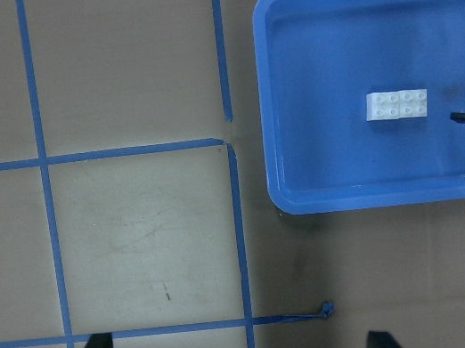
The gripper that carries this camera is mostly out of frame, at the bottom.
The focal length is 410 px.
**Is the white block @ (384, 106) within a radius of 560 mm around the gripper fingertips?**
yes

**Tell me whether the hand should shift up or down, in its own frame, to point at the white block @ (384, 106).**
up

